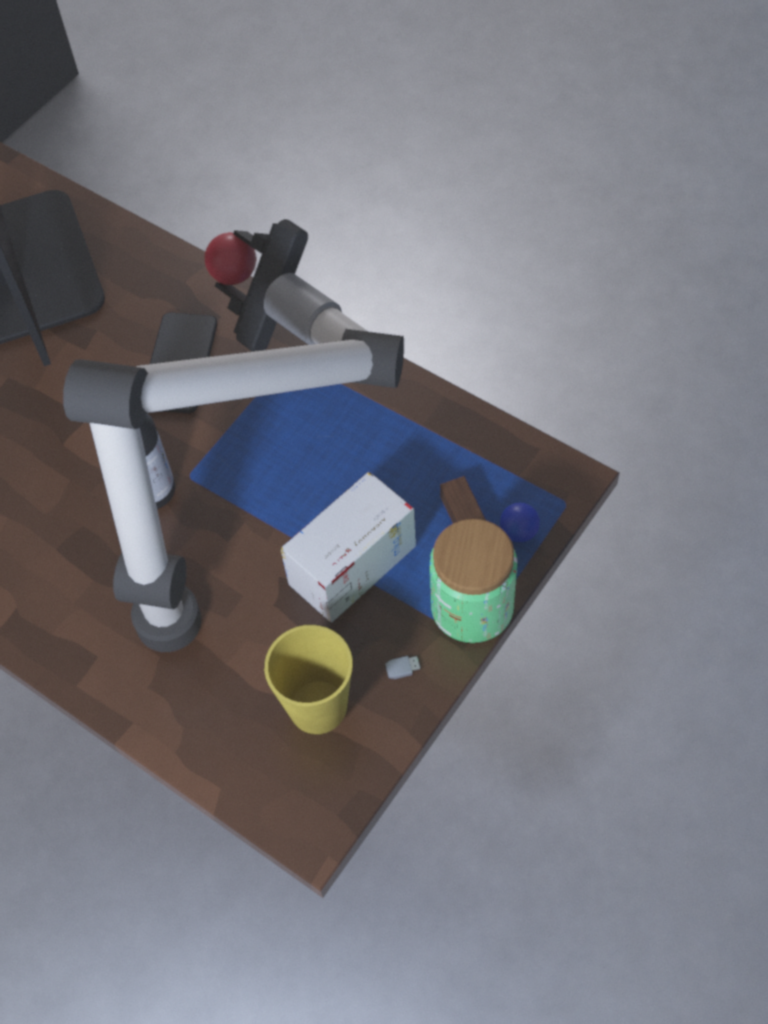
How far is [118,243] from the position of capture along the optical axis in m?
1.698

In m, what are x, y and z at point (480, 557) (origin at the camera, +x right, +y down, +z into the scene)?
(0.095, 0.045, 1.306)

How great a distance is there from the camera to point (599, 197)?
2552mm

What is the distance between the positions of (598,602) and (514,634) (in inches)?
5.75

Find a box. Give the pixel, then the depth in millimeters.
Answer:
(349, 546), 1363 millimeters

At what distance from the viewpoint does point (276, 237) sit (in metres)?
1.387

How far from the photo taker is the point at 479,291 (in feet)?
8.034

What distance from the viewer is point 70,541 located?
1.478 meters

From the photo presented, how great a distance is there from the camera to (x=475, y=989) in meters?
1.827

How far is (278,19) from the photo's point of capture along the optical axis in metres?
2.853

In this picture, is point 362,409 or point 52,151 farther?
point 52,151

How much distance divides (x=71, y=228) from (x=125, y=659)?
2.010 feet

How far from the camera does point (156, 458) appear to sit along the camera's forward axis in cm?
142.6

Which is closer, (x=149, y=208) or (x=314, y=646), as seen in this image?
(x=314, y=646)

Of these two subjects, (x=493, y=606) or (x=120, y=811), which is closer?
(x=493, y=606)

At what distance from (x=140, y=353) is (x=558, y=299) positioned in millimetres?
1046

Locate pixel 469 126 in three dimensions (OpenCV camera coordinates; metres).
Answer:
(0.171, -0.773, 2.664)

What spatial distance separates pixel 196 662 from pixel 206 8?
195.1 cm
